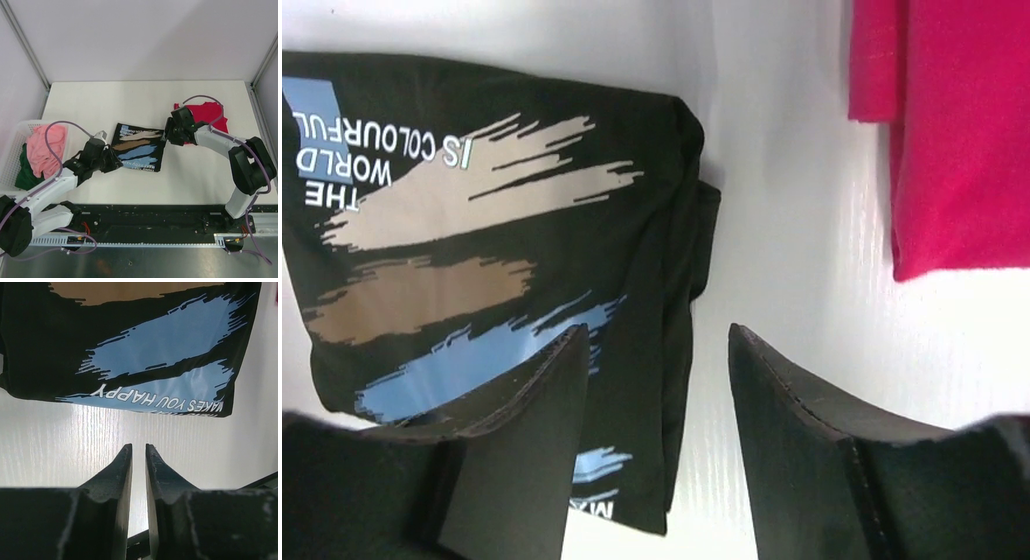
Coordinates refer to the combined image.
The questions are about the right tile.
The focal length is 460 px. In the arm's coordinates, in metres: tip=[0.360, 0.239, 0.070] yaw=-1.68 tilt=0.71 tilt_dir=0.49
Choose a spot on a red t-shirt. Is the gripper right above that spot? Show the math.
Red t-shirt: pixel (960, 140)
Spot straight below the gripper: (721, 271)
Gap right in the picture ≈ 0.080 m
Gap up in the picture ≈ 0.057 m
Picture right, in the arm's axes = (cos(yaw), sin(yaw)) = (cos(-1.68), sin(-1.68)) = (-0.109, -0.994)
Picture up, in the arm's axes = (-sin(yaw), cos(yaw)) = (0.994, -0.109)
Move = gap right × picture right + gap up × picture up = 0.080 × (-0.109, -0.994) + 0.057 × (0.994, -0.109) = (0.048, -0.086) m
Target = tip + move = (0.360, 0.239) + (0.048, -0.086) = (0.408, 0.153) m
Length of the move = √(0.048² + (-0.086)²) = 0.098 m
Lined up (within 0.02 m)? 0.098 ≥ 0.02, so no
